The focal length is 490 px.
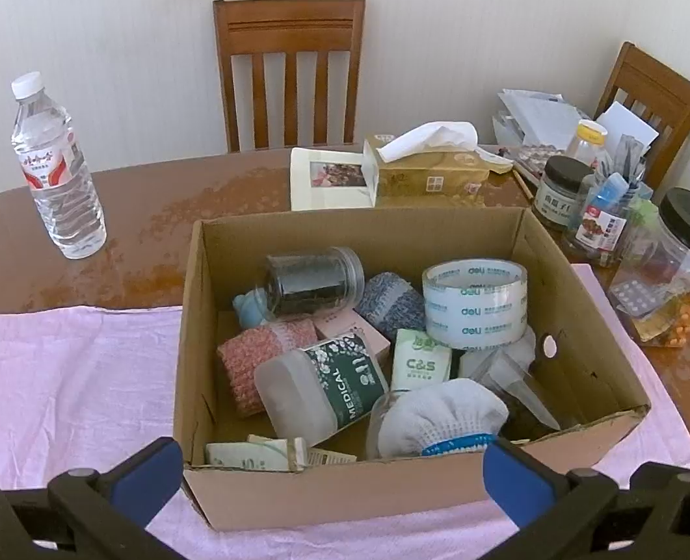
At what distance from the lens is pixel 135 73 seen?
42.74 inches

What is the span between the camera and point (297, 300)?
1.131ft

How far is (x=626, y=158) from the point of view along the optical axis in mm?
446

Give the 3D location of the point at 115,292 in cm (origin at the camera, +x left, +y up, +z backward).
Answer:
(22.5, -0.8, -43.9)

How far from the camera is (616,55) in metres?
1.220

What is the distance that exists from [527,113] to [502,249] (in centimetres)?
87.0

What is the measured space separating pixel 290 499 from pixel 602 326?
233 millimetres

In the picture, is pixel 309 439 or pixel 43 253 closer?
pixel 309 439

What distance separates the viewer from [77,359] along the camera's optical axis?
1.206 feet

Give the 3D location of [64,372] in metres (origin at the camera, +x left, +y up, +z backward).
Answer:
(0.238, -0.074, -0.355)

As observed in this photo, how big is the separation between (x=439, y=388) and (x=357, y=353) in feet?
0.220

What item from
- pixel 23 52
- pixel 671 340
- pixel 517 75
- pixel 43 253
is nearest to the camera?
pixel 671 340

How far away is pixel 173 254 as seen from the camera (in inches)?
19.01

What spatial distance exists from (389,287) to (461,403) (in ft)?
0.456

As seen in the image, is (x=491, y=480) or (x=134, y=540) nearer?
(x=134, y=540)

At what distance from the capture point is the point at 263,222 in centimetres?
36.5

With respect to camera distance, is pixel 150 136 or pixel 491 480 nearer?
pixel 491 480

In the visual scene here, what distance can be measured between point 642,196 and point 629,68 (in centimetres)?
101.8

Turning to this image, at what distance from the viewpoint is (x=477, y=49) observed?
3.927 feet

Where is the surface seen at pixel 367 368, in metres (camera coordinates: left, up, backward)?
(-0.016, -0.060, -0.326)

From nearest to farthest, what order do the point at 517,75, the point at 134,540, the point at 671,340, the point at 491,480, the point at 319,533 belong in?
the point at 134,540 → the point at 491,480 → the point at 319,533 → the point at 671,340 → the point at 517,75

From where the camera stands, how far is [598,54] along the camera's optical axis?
1.219 metres

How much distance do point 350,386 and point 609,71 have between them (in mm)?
1459
